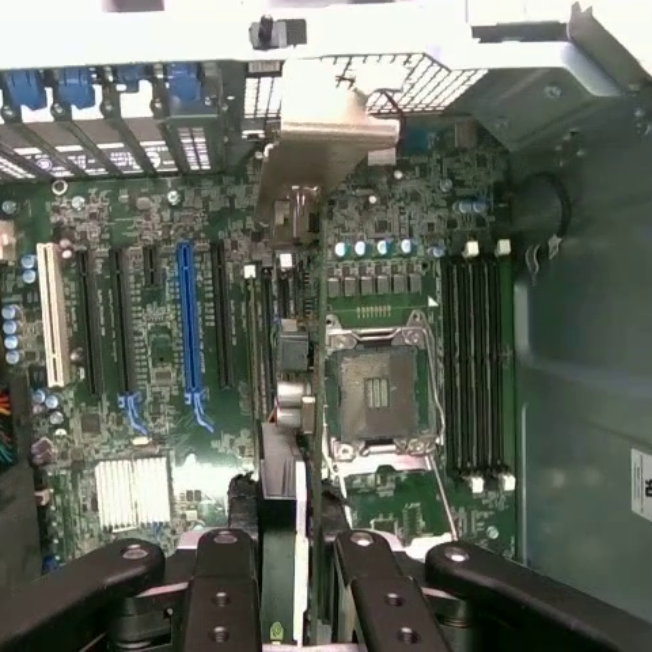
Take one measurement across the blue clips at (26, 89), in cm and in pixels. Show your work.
Actual span ~ 1.3 cm
Edge pixels: (9, 95), (42, 84)
Span in the image = sqrt((42 - 9)**2 + (95 - 84)**2) = 35 px
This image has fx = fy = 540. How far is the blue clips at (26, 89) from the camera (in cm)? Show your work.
Distance = focal length * actual span / span in the image = 540 * 1.3 / 35 = 20.1 cm
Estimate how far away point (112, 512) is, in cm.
33.6
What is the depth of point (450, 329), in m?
0.339
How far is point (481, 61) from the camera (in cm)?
19.8
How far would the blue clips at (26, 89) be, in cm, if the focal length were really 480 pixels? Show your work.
Distance = focal length * actual span / span in the image = 480 * 1.3 / 35 = 17.8 cm
